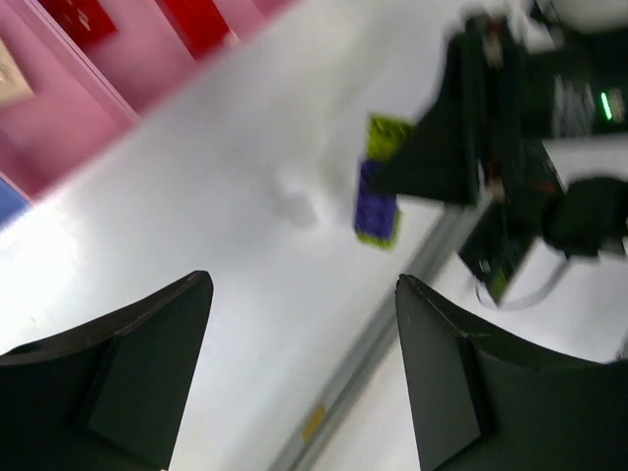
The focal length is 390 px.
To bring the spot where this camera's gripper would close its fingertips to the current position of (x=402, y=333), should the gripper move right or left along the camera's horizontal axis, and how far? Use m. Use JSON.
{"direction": "right", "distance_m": 0.037}

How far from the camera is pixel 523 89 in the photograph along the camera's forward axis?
0.647ft

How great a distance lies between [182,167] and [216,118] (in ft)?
0.164

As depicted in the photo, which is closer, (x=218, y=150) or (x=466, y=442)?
(x=466, y=442)

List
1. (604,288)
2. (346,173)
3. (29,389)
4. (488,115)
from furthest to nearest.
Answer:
1. (604,288)
2. (346,173)
3. (488,115)
4. (29,389)

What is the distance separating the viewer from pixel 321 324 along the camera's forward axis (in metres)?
0.399

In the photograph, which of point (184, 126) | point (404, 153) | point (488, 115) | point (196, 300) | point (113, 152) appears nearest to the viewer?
point (196, 300)

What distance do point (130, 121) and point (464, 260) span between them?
393 mm

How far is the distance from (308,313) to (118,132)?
0.233 m

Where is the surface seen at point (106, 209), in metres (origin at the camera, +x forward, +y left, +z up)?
(0.291, 0.158, 0.023)

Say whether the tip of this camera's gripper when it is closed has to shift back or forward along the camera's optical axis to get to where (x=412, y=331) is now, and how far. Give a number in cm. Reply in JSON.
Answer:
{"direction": "back", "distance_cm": 2.9}

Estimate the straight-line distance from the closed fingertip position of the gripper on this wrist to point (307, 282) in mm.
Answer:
235

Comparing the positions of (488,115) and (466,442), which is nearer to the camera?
(466,442)

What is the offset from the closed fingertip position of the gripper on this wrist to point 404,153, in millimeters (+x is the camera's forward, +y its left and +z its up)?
(97, -64, 71)

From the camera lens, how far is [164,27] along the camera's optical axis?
288mm

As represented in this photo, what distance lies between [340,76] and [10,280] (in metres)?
0.317

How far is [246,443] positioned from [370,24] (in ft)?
1.408

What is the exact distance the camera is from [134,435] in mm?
90

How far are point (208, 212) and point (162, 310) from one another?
232mm

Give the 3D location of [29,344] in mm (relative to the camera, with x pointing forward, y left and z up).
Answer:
(78, 58, -22)

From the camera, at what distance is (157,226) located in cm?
31.0

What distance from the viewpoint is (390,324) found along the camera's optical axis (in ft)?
1.460

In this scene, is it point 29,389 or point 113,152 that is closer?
point 29,389

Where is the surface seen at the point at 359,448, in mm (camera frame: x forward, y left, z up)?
(442, -53, -242)

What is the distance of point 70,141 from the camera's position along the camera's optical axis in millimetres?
271

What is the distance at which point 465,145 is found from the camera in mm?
214

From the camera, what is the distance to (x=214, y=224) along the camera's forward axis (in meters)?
0.331
